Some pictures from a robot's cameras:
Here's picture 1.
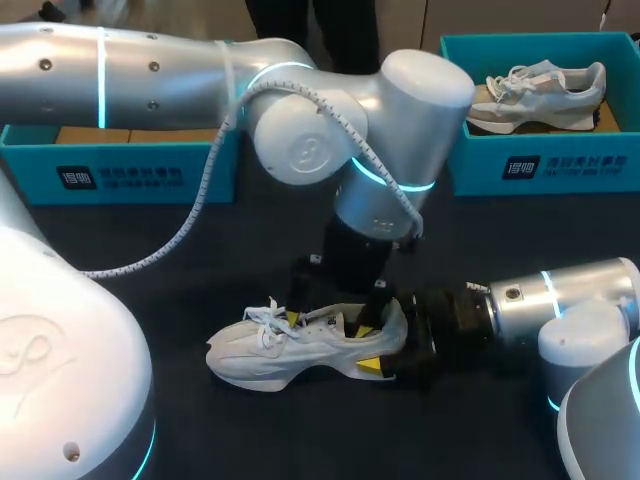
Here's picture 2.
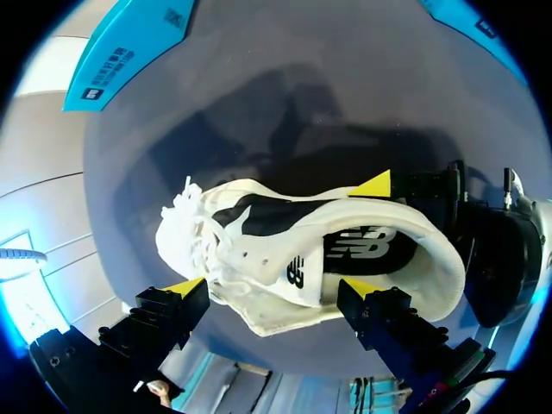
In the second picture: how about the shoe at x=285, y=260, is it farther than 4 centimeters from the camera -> yes
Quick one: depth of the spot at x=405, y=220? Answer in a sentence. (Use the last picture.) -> The spot at x=405, y=220 sits 8.8 centimeters from the camera.
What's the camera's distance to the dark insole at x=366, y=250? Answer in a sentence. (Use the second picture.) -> By my estimate, the dark insole at x=366, y=250 is 13.7 centimeters from the camera.
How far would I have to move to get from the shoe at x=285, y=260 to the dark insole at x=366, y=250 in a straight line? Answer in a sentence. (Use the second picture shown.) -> Between the shoe at x=285, y=260 and the dark insole at x=366, y=250, the distance is 8.6 centimeters.
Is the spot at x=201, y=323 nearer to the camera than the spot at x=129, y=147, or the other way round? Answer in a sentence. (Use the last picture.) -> From the camera's viewpoint, the closer of the spot at x=129, y=147 and the spot at x=201, y=323 is the spot at x=129, y=147.
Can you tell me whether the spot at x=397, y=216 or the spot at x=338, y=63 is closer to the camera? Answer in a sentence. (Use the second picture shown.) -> Between the spot at x=397, y=216 and the spot at x=338, y=63, the one that comes first in depth is the spot at x=397, y=216.
